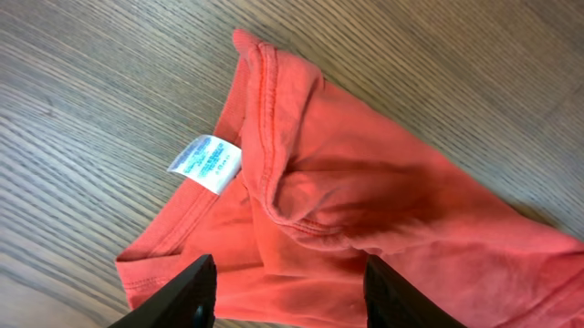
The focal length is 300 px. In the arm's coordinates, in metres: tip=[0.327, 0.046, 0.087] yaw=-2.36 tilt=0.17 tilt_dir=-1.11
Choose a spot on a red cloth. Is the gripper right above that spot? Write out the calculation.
Red cloth: at (343, 192)
Where the gripper would land: (283, 186)
Offset right in the image ≈ 0.037 m
Offset up in the image ≈ -0.008 m
Image right, in the arm's axes = (cos(yaw), sin(yaw)) = (cos(-2.36), sin(-2.36)) = (-0.710, -0.704)
Image up, in the arm's axes = (-sin(yaw), cos(yaw)) = (0.704, -0.710)
Move = offset right × image right + offset up × image up = 0.037 × (-0.710, -0.704) + (-0.008) × (0.704, -0.710) = (-0.032, -0.020) m
New position = tip + move = (0.327, 0.046) + (-0.032, -0.020) = (0.295, 0.026) m
Distance to move = √((-0.032)² + (-0.020)²) = 0.038 m
Lined up (within 0.02 m)? 0.038 ≥ 0.02, so no
